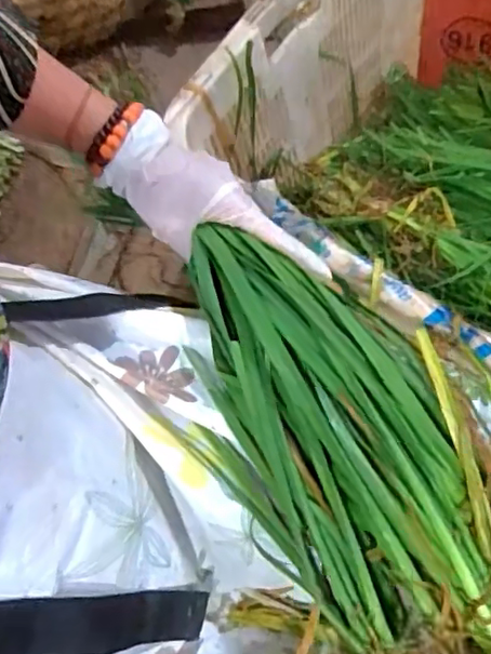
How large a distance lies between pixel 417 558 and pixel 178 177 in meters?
0.29

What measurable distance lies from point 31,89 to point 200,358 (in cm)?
19.8

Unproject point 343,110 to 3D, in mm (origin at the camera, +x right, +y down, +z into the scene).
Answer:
(139, -302, 917)

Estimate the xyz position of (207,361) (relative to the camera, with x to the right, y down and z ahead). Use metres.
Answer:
(-0.025, 0.024, 0.454)

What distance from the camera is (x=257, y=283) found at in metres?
0.42

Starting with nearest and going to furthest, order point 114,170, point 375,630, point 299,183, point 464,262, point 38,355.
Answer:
1. point 375,630
2. point 38,355
3. point 114,170
4. point 464,262
5. point 299,183

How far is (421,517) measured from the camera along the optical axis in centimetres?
34.5

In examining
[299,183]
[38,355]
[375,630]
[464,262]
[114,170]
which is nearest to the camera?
[375,630]

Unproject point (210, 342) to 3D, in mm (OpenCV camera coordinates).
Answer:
(-23, 11, 456)

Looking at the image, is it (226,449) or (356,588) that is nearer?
(356,588)

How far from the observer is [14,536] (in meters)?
0.31

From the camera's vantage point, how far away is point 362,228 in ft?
2.70

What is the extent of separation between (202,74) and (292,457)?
17.44 inches

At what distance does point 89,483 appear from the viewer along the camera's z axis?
0.35 m

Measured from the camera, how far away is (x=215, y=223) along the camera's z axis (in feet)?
1.50

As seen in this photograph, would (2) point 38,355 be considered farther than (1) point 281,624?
No

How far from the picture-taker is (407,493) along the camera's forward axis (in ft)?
1.16

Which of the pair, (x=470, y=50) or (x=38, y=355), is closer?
(x=38, y=355)

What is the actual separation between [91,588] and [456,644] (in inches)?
7.65

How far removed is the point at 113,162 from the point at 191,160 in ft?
0.17

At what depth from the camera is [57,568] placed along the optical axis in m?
0.34

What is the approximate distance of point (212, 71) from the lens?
67.7cm

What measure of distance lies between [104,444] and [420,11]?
2.530 ft
